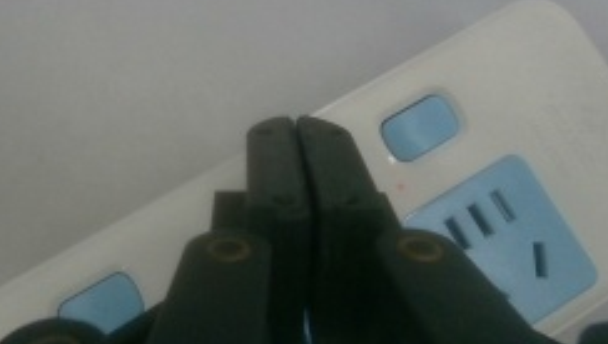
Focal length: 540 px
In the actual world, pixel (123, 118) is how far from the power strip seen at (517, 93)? ~105 millimeters
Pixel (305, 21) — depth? ~163 millimeters
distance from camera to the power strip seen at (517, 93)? ~135 millimeters
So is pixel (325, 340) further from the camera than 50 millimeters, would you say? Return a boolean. True
